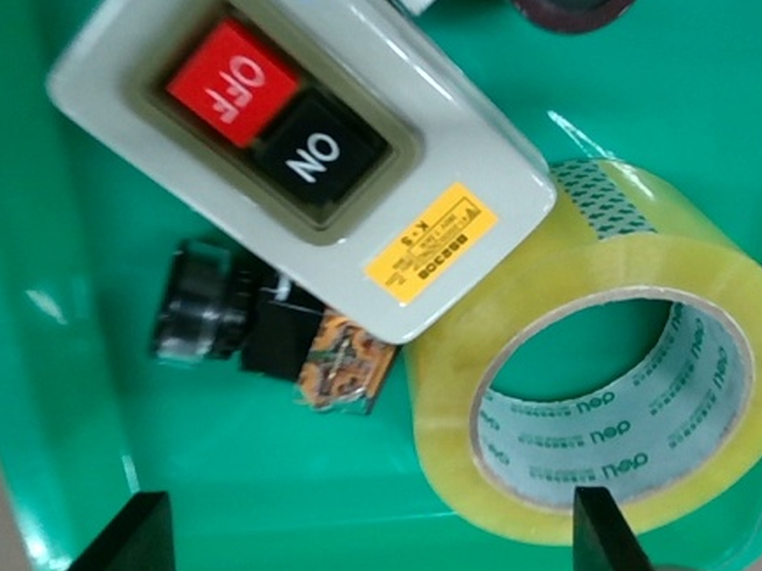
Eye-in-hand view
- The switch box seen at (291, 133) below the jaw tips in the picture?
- No.
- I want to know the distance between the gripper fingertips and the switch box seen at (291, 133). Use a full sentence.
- The distance separating the switch box seen at (291, 133) from the fingertips is 3.6in.
